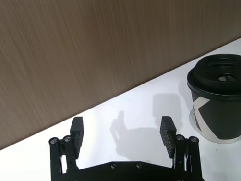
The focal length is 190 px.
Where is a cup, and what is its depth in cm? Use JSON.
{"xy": [224, 107], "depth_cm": 22.5}
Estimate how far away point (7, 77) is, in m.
0.32
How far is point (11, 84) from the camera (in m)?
0.33
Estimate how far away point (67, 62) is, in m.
0.36
